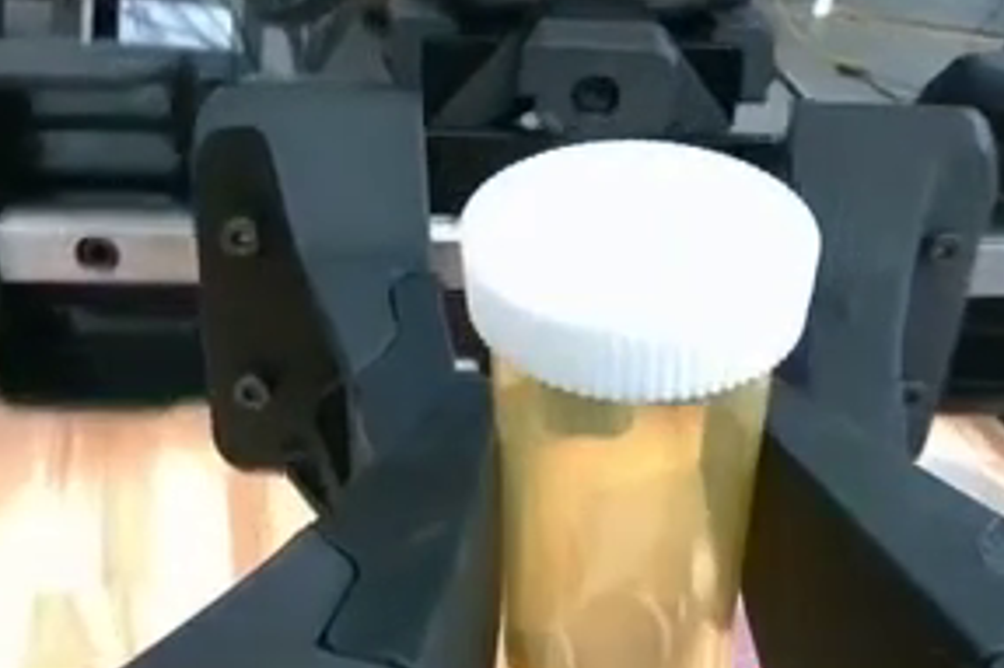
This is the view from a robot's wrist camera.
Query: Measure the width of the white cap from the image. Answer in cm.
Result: 2.4 cm
